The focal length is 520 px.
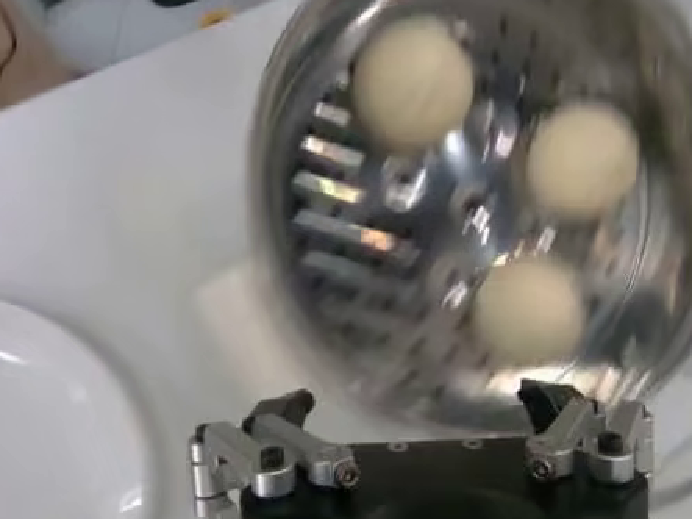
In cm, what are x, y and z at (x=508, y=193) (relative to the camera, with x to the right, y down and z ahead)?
(11.4, -4.6, 35.3)

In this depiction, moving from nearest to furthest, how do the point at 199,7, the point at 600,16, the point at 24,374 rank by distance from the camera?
the point at 600,16
the point at 24,374
the point at 199,7

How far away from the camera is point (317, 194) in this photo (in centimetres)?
33.1

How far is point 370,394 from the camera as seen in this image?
27.2cm

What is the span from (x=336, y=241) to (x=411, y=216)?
0.173 feet

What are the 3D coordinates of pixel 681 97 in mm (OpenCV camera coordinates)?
(220, -106, 321)

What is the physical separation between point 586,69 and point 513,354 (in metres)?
0.213

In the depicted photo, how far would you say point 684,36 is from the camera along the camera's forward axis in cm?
30.2

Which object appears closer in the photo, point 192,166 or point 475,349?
point 475,349

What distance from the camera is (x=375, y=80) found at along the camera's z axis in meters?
0.314

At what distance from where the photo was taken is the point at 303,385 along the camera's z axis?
280mm

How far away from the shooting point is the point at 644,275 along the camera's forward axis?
1.148ft

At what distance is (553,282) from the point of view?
0.304 m

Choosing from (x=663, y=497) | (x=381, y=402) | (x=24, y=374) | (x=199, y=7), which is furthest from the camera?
(x=199, y=7)

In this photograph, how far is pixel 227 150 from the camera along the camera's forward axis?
46.8 centimetres

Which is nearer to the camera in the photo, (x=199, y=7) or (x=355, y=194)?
(x=355, y=194)

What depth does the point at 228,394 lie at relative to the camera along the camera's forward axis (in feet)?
1.547

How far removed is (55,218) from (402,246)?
0.296 m

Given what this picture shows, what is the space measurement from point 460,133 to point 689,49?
0.489 ft

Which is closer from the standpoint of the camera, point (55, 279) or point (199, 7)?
point (55, 279)

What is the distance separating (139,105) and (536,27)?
0.324 metres

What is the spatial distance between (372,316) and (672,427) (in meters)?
0.436

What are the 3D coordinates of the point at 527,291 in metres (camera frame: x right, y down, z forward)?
(0.110, 0.019, 0.302)
